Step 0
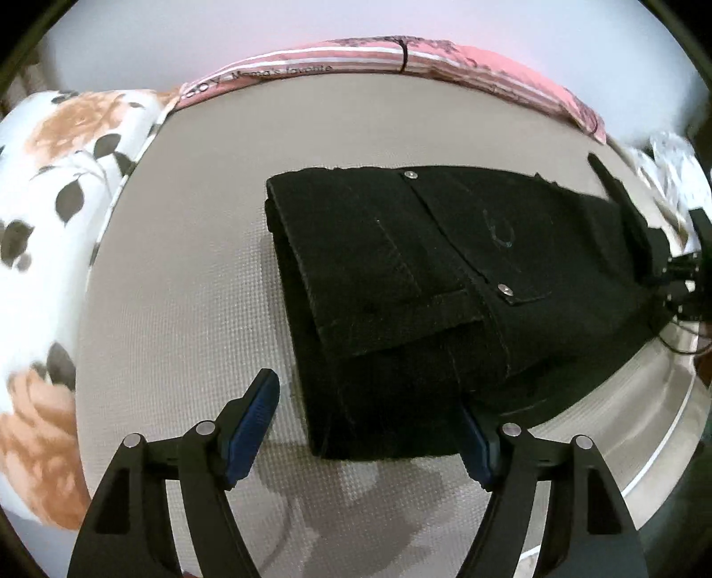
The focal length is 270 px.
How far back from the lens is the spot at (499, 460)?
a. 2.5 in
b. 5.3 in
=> a.
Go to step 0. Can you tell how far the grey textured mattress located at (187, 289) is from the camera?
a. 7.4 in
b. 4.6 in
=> a.
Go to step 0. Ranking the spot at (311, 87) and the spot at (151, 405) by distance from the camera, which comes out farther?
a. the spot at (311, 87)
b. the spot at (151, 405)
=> a.
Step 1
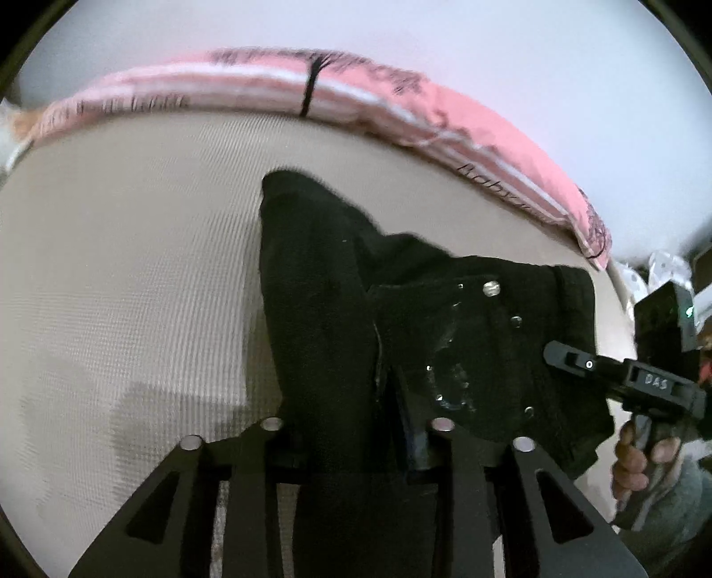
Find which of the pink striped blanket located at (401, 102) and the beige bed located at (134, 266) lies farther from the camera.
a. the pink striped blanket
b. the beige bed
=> a.
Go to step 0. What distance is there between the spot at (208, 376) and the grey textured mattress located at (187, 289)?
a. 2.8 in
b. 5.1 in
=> a.
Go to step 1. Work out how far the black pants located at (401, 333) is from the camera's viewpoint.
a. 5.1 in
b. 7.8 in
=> a.
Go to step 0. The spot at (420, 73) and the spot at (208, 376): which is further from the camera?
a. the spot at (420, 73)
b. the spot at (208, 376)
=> a.
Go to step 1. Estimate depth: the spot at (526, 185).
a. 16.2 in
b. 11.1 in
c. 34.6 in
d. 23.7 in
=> b.
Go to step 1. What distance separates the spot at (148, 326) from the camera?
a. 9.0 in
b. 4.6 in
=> b.
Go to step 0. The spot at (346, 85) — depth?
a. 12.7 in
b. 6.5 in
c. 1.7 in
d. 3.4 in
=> a.
